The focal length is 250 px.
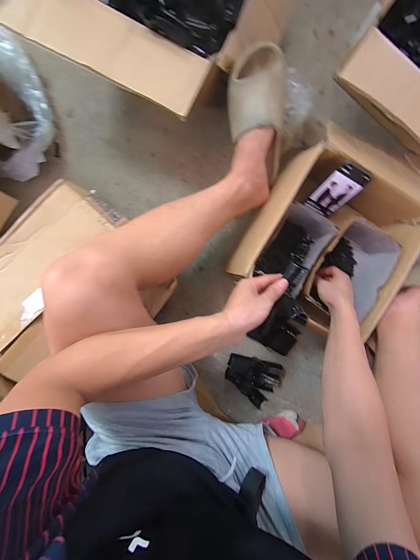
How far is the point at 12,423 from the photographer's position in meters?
0.222

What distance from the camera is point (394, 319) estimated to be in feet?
1.831

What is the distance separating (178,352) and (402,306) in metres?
0.525

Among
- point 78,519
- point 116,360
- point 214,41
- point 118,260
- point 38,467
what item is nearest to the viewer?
point 78,519

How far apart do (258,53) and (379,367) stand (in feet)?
2.186

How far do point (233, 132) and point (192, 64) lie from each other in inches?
5.20

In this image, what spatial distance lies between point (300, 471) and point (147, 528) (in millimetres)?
328

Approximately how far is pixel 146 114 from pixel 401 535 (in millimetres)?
782

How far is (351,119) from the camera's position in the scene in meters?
0.630

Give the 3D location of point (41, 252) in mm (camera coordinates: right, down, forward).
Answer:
(-299, -49, 448)

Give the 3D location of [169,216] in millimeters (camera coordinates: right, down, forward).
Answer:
(-69, -108, 427)

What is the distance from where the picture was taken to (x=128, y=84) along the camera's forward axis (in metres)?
0.397

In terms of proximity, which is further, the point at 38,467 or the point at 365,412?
the point at 365,412

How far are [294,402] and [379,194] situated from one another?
545 millimetres

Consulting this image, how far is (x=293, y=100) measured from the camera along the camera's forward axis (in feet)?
1.760

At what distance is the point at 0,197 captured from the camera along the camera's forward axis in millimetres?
496

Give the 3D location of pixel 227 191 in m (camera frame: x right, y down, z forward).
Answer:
(0.033, -0.171, 0.484)

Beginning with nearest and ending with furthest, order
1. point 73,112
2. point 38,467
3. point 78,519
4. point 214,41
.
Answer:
1. point 78,519
2. point 38,467
3. point 214,41
4. point 73,112

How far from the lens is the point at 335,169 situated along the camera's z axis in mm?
512

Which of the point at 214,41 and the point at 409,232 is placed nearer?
the point at 214,41

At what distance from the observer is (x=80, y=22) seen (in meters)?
0.400

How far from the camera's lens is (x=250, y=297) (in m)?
0.378
